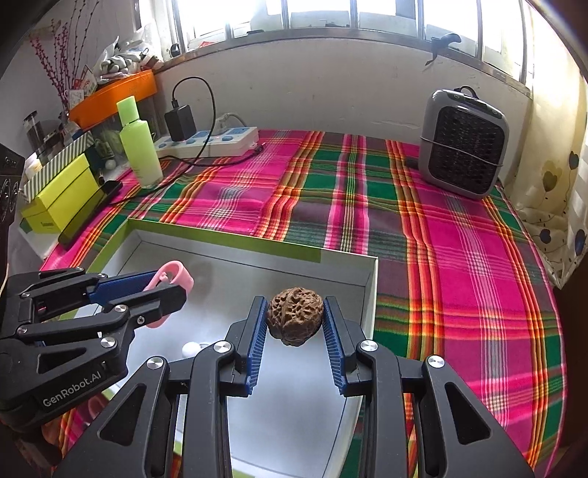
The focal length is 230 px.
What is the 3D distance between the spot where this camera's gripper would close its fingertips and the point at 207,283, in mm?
85

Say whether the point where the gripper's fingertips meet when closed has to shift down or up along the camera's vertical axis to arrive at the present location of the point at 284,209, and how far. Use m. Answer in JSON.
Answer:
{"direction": "up", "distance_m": 0.074}

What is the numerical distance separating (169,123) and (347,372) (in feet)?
1.511

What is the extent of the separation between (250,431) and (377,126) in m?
0.527

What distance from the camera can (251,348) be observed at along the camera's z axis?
0.080m

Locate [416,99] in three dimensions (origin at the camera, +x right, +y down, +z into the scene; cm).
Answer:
(25.6, -30.3, 33.8)

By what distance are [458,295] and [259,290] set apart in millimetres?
165

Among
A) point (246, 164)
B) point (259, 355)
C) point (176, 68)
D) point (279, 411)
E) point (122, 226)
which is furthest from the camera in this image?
point (176, 68)

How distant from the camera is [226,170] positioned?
11.93 inches

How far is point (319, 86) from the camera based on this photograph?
386 millimetres

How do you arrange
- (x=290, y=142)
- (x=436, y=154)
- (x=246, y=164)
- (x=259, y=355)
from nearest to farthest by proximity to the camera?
(x=259, y=355) < (x=436, y=154) < (x=246, y=164) < (x=290, y=142)

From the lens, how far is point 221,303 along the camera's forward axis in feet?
0.535

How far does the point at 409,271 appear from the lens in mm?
170

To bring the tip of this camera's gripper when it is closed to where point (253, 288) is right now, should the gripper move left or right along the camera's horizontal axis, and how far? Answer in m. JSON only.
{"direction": "left", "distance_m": 0.030}

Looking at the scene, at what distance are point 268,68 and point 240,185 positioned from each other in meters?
0.328

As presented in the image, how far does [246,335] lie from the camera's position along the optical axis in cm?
8.7

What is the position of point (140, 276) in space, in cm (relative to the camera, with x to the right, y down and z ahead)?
(-10.3, 2.0, 12.8)

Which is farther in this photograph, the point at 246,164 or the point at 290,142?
the point at 290,142

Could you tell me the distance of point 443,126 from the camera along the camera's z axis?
7.55 inches

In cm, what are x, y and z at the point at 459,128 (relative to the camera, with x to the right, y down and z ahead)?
(19.4, -13.8, 18.1)

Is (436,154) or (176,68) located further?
(176,68)

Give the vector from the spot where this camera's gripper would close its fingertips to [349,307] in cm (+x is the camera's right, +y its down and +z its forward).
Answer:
(4.0, 0.6, 2.3)

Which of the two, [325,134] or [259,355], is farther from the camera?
[325,134]

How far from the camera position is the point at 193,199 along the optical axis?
0.262 metres

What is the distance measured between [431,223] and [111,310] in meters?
0.277

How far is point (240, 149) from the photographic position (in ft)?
1.078
